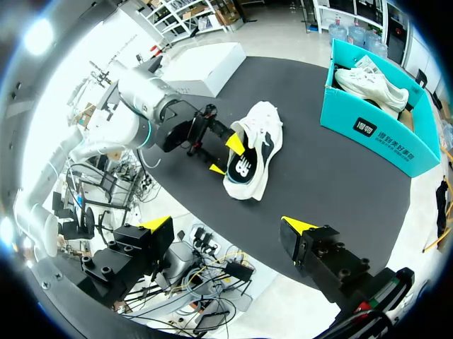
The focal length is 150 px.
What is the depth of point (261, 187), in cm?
35.5
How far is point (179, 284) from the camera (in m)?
0.86
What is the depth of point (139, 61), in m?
2.09
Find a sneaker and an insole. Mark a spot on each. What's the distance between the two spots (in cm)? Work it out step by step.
Sneaker: pixel (258, 130), depth ~ 34.4 cm
Insole: pixel (241, 169), depth ~ 33.4 cm
Gap across the image ~ 10.3 cm
Depth gap = 34.4 - 33.4 = 1.0 cm
Straight-line distance = sqrt(gap across the image**2 + depth gap**2) = sqrt(10.3**2 + 1.0**2) = 10.3 cm
